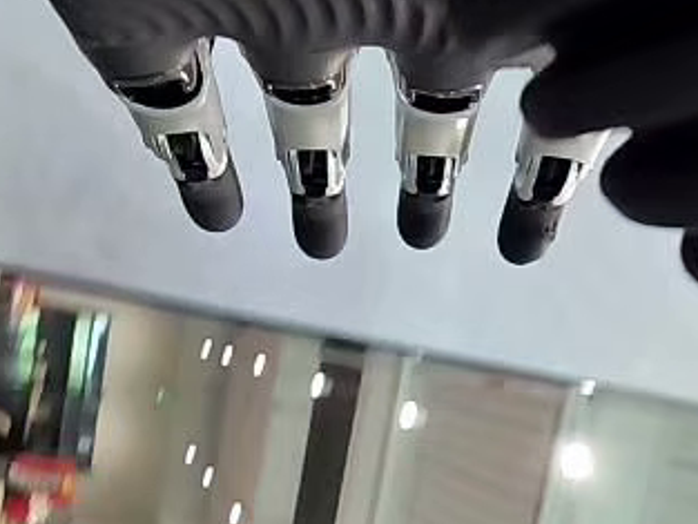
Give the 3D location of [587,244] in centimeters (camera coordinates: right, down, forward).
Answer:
(25.5, -2.0, 70.7)

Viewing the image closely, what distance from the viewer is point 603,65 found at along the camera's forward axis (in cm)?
6.5

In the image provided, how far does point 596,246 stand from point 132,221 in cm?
45.5

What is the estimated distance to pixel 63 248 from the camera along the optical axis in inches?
20.82

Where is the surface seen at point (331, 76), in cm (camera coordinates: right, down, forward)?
(-0.2, -3.3, 13.1)

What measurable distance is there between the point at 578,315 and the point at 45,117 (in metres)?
0.50

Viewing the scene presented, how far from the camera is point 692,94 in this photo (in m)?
0.06

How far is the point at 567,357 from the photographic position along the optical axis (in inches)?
26.93

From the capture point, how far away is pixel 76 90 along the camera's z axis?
548 millimetres

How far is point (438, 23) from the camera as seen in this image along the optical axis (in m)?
0.09

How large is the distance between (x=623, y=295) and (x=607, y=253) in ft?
0.17

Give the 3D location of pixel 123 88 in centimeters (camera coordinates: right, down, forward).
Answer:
(-3.7, -2.8, 12.9)

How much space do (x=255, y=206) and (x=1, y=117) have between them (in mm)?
176

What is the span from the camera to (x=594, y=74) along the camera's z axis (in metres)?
0.07

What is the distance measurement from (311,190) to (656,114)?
0.12 meters

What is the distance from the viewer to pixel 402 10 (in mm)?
88

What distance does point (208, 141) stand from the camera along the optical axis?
0.461 feet
